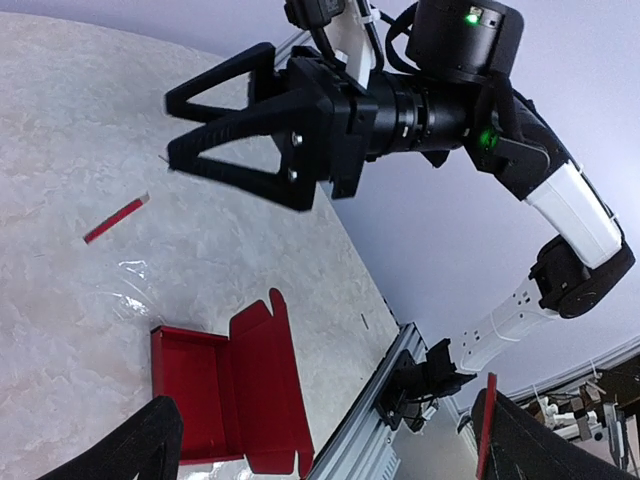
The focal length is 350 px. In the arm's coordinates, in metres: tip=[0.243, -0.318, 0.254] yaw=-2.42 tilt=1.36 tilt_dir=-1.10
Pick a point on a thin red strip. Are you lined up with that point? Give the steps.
Thin red strip: pixel (141, 200)
Spot straight below the gripper: (92, 449)
Gap right in the picture ≈ -0.042 m (measured parallel to the ground, though from here the point appears right of the landing spot)
Gap up in the picture ≈ 0.264 m
Picture right, in the arm's axes = (cos(yaw), sin(yaw)) = (cos(-2.42), sin(-2.42)) = (-0.751, -0.661)
Picture up, in the arm's axes = (-sin(yaw), cos(yaw)) = (0.661, -0.751)
Move = gap right · picture right + gap up · picture up = -0.042 · (-0.751, -0.661) + 0.264 · (0.661, -0.751) = (0.206, -0.171) m
Target = tip + move = (0.243, -0.318) + (0.206, -0.171) = (0.449, -0.489) m
Length of the move = √(0.206² + (-0.171)²) = 0.268 m
Lined up (within 0.02 m)? 0.268 ≥ 0.02, so no
